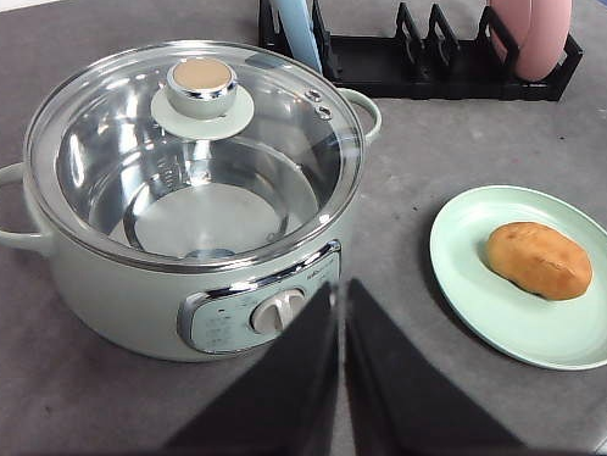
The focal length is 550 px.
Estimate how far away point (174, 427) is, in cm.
40.1
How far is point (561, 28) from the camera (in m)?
0.638
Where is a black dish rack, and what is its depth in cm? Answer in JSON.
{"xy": [430, 72], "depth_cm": 72.9}
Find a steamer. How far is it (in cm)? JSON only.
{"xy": [126, 272], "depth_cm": 34.1}
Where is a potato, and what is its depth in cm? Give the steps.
Position in the image: (539, 259)
Edge pixels: (524, 290), (555, 229)
Apparent size = √((555 - 524)² + (290 - 229)²) = 68 px
True size ≈ 6.4 cm
Depth = focal length · true size / apparent size = 550 · 6.4 / 68 = 51.8 cm
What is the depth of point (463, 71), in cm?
76.8
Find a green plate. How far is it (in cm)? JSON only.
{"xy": [516, 316], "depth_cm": 50.7}
